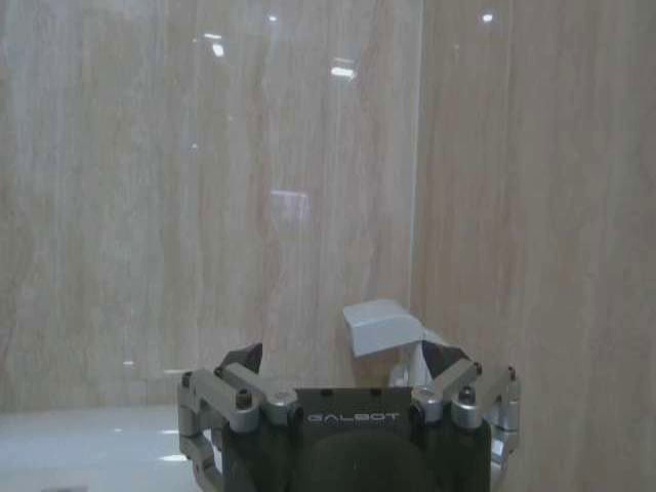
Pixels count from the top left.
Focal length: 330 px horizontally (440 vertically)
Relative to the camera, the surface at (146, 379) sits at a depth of 554 mm.
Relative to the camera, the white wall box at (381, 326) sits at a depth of 470 mm.
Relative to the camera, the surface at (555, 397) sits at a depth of 298 mm.
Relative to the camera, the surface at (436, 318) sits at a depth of 516 mm.
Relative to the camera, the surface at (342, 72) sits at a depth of 585 mm.
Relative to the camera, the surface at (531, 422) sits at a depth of 323 mm.
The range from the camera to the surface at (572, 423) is 280 mm.
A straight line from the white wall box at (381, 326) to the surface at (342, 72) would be 338 mm long.
